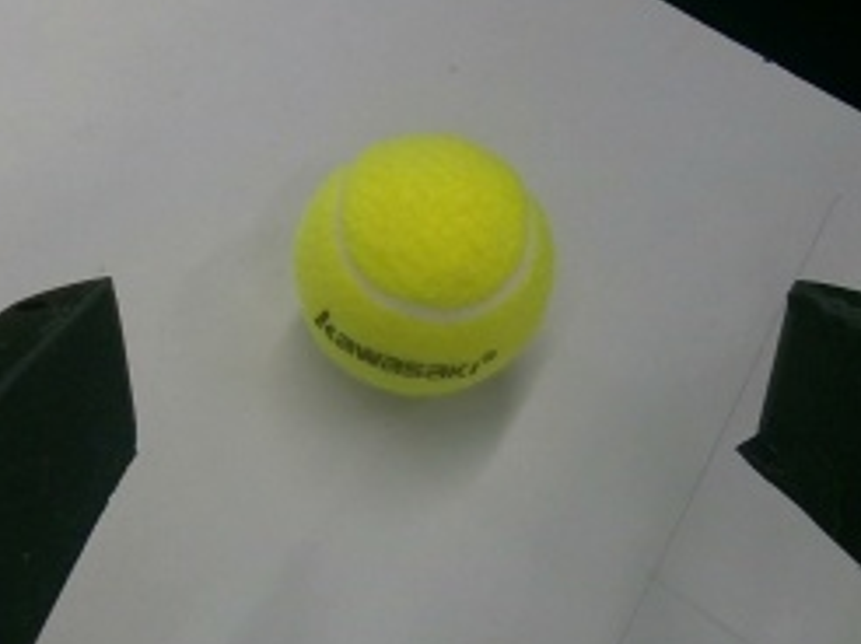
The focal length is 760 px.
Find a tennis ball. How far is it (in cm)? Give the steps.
Position in the image: (421, 236)
Opposite edges: (295, 266), (551, 266)
Size in pixels = 551 − 295 = 256 px
True size ≈ 6.3 cm
Depth = focal length × true size / size in pixels = 760 × 6.3 / 256 = 18.7 cm
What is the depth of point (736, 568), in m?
0.21
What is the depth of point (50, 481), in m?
0.08
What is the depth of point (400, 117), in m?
0.28
